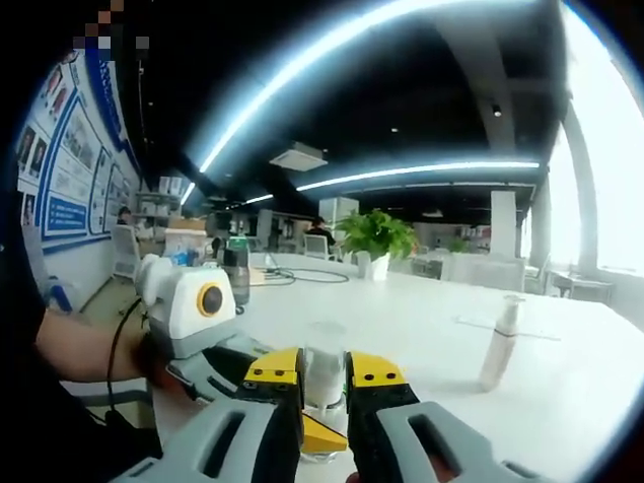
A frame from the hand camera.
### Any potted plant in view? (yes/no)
yes

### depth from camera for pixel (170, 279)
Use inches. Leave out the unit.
5.2

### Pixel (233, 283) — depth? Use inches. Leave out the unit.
18.4

